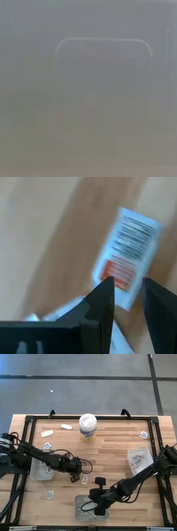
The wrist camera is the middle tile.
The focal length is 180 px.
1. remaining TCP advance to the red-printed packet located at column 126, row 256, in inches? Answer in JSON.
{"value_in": 0.7}
